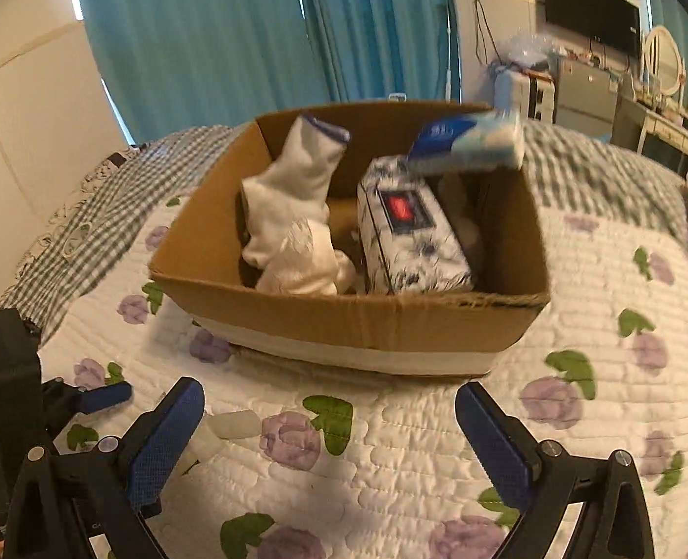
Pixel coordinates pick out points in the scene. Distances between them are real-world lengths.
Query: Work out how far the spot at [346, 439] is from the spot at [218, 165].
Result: Straight line: 8.7 in.
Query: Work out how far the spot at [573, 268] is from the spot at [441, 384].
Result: Straight line: 6.5 in.
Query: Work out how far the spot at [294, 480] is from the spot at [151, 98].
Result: Straight line: 42.3 in.
